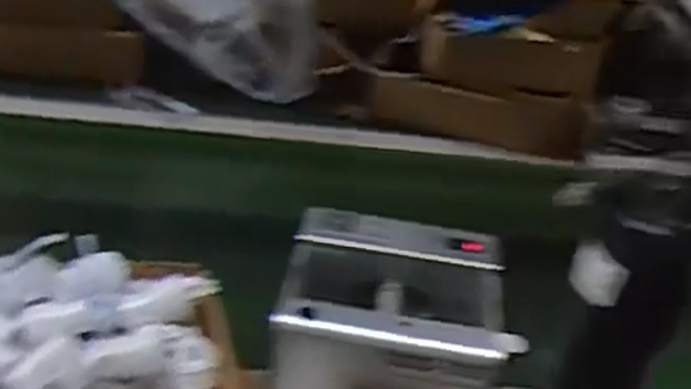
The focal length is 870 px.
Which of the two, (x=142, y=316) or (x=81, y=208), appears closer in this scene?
(x=142, y=316)

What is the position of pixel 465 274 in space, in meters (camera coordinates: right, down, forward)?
(0.073, 0.049, 0.527)

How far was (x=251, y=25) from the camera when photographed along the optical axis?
3.339 ft

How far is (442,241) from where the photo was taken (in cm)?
54.8

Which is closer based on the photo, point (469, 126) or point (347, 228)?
point (347, 228)

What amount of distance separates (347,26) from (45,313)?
2.126ft

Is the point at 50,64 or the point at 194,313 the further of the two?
the point at 50,64

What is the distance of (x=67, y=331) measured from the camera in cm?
54.1

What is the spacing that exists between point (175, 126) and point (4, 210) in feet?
0.944

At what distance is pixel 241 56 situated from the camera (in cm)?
100.1

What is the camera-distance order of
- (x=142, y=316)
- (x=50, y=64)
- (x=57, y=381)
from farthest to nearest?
(x=50, y=64), (x=142, y=316), (x=57, y=381)

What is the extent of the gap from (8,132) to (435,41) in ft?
1.786

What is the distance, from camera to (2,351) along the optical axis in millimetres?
519

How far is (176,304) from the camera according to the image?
1.903 feet

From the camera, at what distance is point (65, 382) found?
52.4 centimetres

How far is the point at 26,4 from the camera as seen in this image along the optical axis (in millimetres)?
1043

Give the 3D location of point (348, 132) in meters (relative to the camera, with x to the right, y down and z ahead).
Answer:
(0.004, -0.073, 1.025)

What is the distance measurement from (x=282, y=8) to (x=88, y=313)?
0.579 m

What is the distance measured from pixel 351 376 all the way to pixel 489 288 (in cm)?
9.7

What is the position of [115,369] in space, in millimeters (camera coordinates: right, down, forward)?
(-148, 113, 550)

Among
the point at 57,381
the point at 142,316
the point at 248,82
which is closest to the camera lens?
the point at 57,381

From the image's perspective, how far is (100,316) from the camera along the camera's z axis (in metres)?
0.567

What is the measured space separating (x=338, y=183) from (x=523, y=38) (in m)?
0.284
